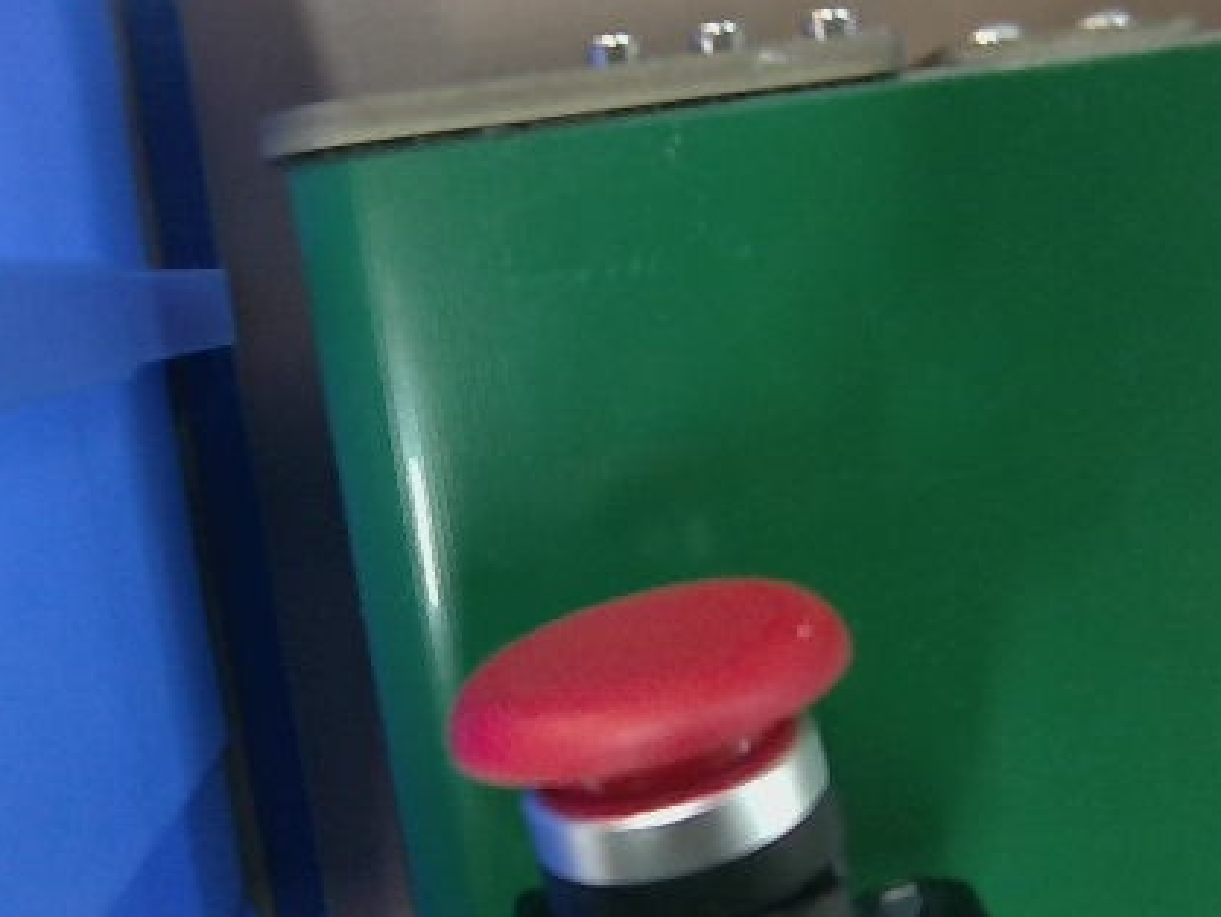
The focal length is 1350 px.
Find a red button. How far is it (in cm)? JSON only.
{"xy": [658, 681], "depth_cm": 13.7}
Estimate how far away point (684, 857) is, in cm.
13.3
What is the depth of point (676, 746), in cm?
13.4
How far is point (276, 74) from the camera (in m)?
0.229
